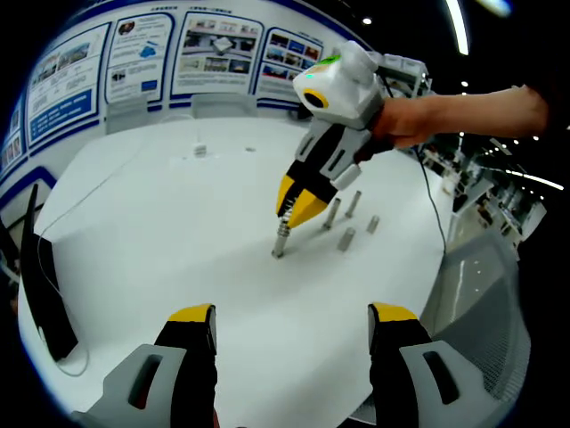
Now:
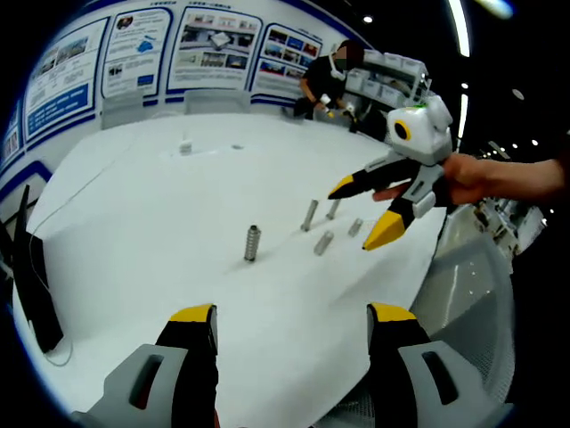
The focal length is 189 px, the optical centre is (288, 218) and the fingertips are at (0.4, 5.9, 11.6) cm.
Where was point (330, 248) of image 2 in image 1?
[352, 244]
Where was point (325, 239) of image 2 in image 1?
[347, 236]
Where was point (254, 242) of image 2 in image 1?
[283, 238]
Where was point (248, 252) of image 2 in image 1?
[277, 248]
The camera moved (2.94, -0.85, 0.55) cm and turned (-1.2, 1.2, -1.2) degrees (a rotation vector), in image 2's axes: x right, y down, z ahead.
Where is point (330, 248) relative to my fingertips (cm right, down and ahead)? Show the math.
Same point in image 1: (352, 244)
Lens distortion: too large to triangulate
Estimated depth: about 30.6 cm
Right of the camera: about 6.9 cm
Down from the camera: about 5.0 cm
From the fingertips = (right, down, depth) - fingertips = (6.9, 5.0, 30.6) - (0.4, 5.9, 11.6) = (6.5, -0.9, 19.0) cm
Between the fingers? no
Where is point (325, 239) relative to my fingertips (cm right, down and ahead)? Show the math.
Same point in image 1: (347, 236)
Lens distortion: too large to triangulate
Estimated depth: about 29.4 cm
Right of the camera = (x - centre x) * depth / focal length = (325 - 288) * 29.4 / 189 = 5.8 cm
Down from the camera = (y - centre y) * depth / focal length = (239 - 218) * 29.4 / 189 = 3.3 cm
From the fingertips = (right, down, depth) - fingertips = (5.8, 3.3, 29.4) - (0.4, 5.9, 11.6) = (5.4, -2.6, 17.8) cm
Between the fingers? no
